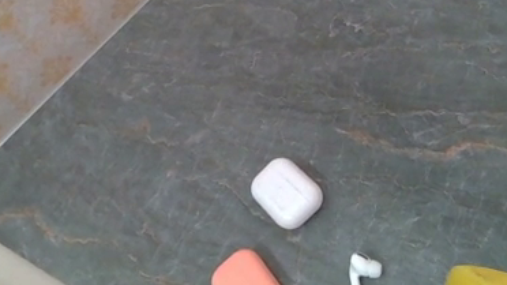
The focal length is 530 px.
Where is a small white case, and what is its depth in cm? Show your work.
Location: (285, 192)
Opposite edges: (263, 170), (310, 217)
Apparent span = √((310 - 263)² + (217 - 170)²) = 66 px
Real span ≈ 5.6 cm
Distance = focal length × real span / apparent span = 530 × 5.6 / 66 = 45.0 cm
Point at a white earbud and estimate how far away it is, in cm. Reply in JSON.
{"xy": [364, 267], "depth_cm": 37.5}
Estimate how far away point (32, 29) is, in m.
0.741
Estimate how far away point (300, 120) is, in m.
0.489
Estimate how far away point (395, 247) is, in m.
0.383
